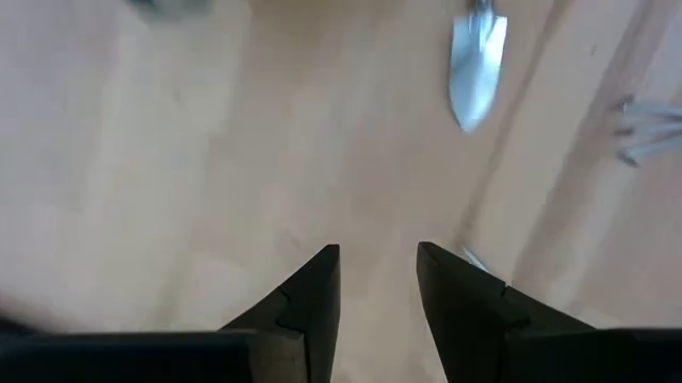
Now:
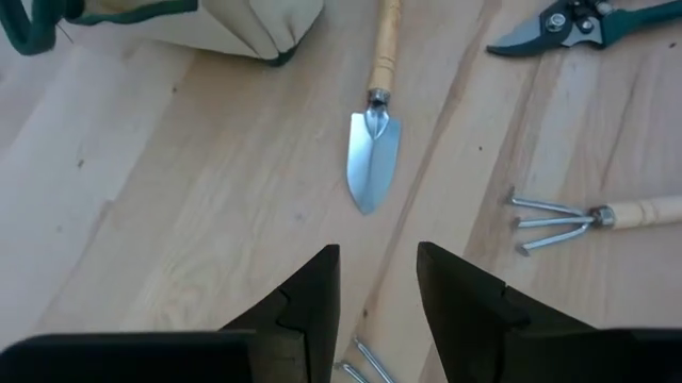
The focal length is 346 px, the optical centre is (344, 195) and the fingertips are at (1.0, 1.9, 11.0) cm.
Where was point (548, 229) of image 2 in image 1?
[658, 135]
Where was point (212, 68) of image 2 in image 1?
out of view
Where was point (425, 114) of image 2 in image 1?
[534, 12]
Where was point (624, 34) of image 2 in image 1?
out of view
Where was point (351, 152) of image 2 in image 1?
[453, 65]
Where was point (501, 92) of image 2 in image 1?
out of view
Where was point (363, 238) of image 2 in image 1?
[463, 155]
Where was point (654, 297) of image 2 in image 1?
out of view
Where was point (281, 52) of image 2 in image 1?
out of view
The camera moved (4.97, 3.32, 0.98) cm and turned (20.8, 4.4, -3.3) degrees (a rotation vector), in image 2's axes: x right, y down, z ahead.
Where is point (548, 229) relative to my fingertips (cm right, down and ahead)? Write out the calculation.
Same point in image 1: (658, 135)
Lens distortion: small
Corrected for the turn = (658, 135) rotated by (-20.8, -4.4, 3.3) degrees = (615, 279)
Parallax in x = 615 - 548 = 67 px
Pixels from centre = 615 - 344 = 271 px
Depth = (focal length * move right - pixels from centre * move ahead) / parallax = (346 * 4.97 - 271 * 0.98) / 67 = (1719.62 - 265.58) / 67 = 1454.04 / 67 = 21.7 cm
Right of the camera ~ 13.0 cm
Down from the camera ~ 2.1 cm
From the fingertips = (right, down, depth) - fingertips = (13.0, 2.1, 21.7) - (1.0, 1.9, 11.0) = (12.0, 0.2, 10.7) cm
Between the fingers? no
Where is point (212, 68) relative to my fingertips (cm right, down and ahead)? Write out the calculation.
Same point in image 1: out of view, so can't triangulate
Depth ~ 25.3 cm
Right of the camera = (x - centre x) * depth / focal length = (212 - 344) * 25.3 / 346 = -9.7 cm
Down from the camera = (y - centre y) * depth / focal length = (68 - 195) * 25.3 / 346 = -9.3 cm
From the fingertips = (right, down, depth) - fingertips = (-9.7, -9.3, 25.3) - (1.0, 1.9, 11.0) = (-10.7, -11.2, 14.3) cm
Between the fingers? no
